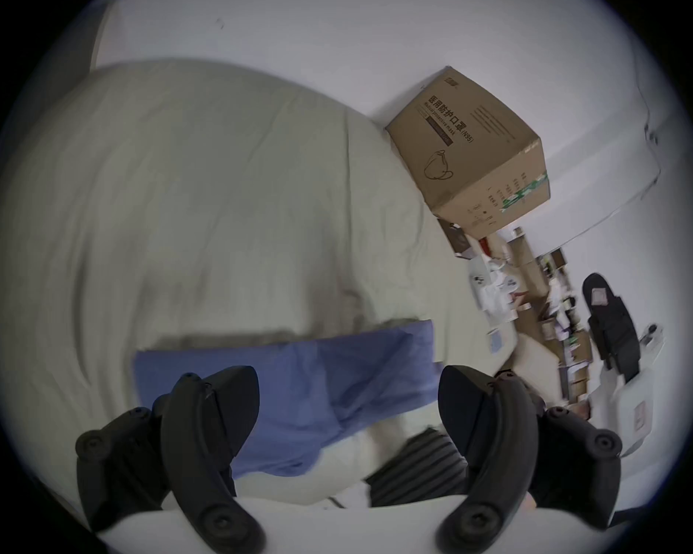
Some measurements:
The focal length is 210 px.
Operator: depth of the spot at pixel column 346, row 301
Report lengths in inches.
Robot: 12.7 inches
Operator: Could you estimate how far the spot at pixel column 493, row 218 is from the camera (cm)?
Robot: 79.7 centimetres
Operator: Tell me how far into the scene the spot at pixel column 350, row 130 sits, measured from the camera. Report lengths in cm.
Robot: 62.3 centimetres
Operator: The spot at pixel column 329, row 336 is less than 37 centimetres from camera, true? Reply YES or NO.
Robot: YES
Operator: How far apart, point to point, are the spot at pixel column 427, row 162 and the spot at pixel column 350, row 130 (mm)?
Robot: 333 millimetres
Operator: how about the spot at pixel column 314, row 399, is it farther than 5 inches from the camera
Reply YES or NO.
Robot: YES
